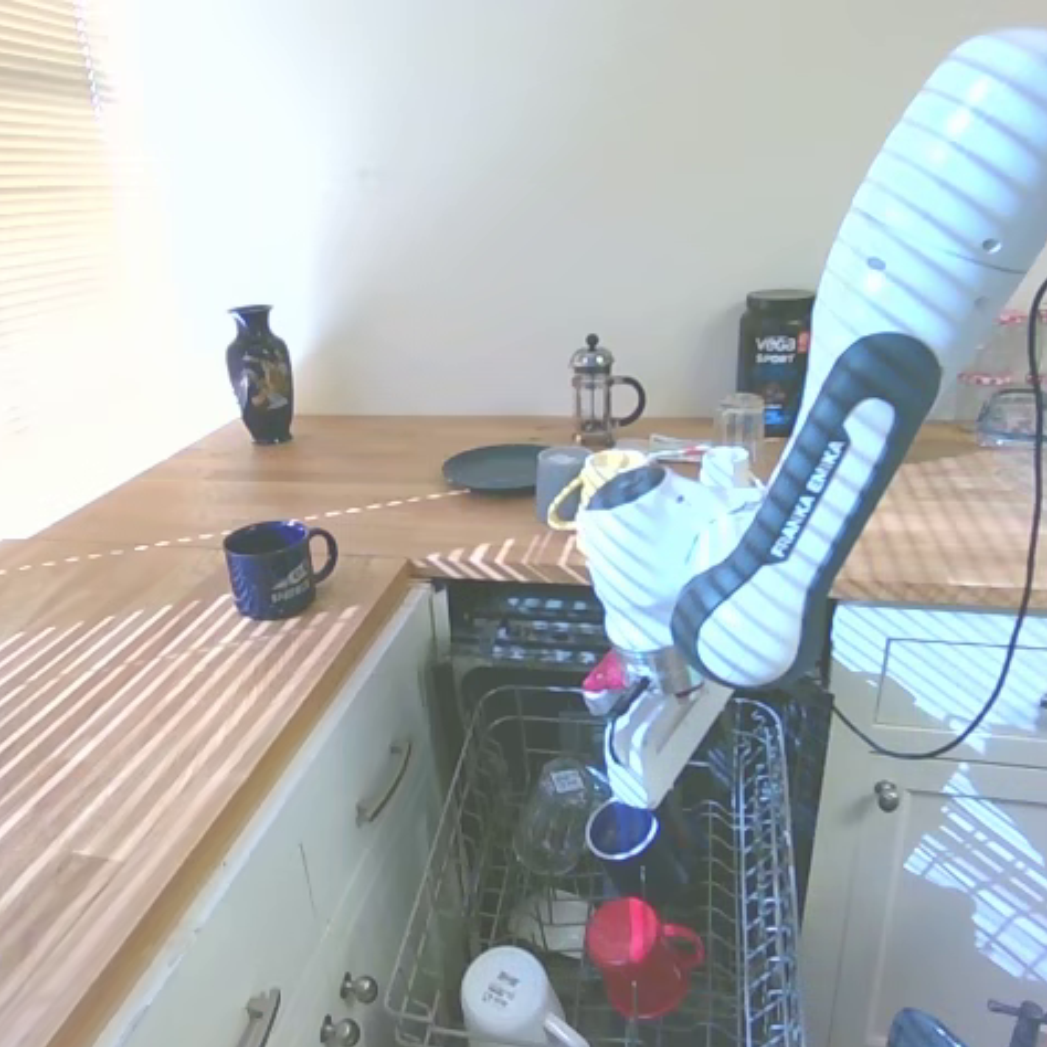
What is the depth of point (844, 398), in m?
0.515
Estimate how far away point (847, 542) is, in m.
0.543
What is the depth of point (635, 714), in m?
0.715
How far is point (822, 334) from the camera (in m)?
0.542
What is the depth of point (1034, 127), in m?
0.456
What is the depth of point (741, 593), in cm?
57.1
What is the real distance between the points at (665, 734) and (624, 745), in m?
0.048
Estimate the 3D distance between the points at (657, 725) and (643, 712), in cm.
1.5
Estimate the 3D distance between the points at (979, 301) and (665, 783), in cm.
42.9
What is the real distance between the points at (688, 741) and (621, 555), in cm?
19.3
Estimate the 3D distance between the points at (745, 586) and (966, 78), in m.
0.308
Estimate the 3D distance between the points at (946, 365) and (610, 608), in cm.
30.5
